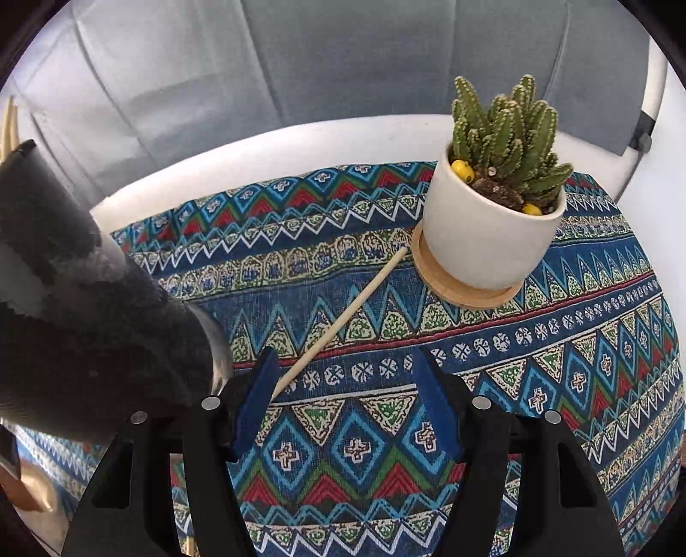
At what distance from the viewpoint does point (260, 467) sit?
0.375ft

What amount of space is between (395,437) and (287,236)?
154mm

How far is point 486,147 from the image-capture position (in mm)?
93

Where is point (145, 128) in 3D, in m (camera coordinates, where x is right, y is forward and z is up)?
(-0.257, 0.227, 0.205)

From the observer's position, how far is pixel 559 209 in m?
0.088

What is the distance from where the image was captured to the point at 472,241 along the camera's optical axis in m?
0.115

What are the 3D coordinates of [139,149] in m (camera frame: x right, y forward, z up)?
(-0.285, 0.251, 0.191)

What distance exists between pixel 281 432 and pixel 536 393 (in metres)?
0.148

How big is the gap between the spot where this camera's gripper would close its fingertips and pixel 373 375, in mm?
21

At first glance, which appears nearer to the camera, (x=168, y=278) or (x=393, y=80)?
(x=168, y=278)

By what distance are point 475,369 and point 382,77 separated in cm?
28.7

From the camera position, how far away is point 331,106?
9.85 inches

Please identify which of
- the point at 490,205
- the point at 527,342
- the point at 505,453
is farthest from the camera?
the point at 527,342

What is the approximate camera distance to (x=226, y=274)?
0.183m

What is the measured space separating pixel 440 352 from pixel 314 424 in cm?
7.9

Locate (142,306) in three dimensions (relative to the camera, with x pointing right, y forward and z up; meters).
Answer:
(-0.088, 0.091, -0.009)

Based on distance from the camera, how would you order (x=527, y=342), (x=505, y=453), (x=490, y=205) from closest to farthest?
(x=505, y=453), (x=490, y=205), (x=527, y=342)

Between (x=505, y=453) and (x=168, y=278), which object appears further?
(x=168, y=278)

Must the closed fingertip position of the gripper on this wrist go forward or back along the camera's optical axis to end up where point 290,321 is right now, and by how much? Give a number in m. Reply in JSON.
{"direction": "forward", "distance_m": 0.029}

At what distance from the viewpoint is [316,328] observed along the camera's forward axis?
0.503 ft

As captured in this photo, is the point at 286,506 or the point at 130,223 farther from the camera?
the point at 130,223

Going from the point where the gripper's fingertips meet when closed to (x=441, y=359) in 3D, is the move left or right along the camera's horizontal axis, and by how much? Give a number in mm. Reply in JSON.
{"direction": "right", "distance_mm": 54}

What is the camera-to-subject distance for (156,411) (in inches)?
3.48

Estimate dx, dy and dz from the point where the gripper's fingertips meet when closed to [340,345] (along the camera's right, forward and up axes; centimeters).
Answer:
(-0.2, 1.7, 0.2)

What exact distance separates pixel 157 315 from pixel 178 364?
26 mm

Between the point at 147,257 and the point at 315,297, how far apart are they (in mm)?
178

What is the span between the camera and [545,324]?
13.3 cm
